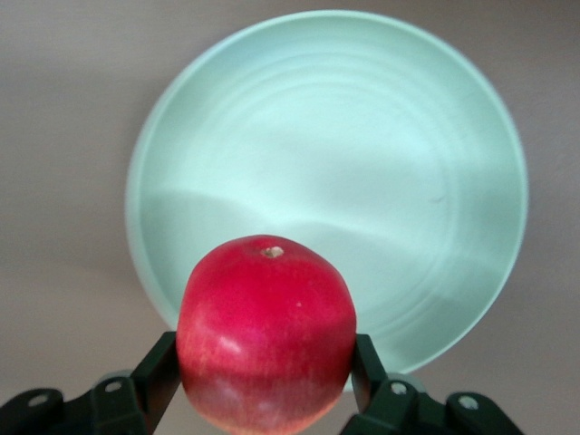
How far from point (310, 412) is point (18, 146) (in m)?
0.232

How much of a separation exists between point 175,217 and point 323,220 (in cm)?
9.3

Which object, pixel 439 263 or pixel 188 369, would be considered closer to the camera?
pixel 188 369

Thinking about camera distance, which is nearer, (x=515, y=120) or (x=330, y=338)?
(x=330, y=338)

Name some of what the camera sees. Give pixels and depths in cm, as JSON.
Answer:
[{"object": "red fruit", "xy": [266, 332], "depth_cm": 11.4}]

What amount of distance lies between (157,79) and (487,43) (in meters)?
0.191

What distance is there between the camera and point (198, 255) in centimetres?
23.0

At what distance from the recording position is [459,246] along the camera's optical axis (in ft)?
0.722

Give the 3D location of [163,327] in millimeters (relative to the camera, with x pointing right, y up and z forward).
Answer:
(-93, -79, 253)

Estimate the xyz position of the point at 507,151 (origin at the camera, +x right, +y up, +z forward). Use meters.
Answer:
(0.117, 0.036, 0.188)

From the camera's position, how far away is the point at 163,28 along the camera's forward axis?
19.8cm

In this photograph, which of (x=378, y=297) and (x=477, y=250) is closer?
(x=477, y=250)

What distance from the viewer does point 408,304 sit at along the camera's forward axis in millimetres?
236

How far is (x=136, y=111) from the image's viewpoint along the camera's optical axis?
21.1 centimetres

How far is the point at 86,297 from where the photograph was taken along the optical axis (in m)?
0.247

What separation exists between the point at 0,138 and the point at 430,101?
26.1 cm

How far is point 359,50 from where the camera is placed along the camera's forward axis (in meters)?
0.187

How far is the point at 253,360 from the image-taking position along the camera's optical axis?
11.2 cm
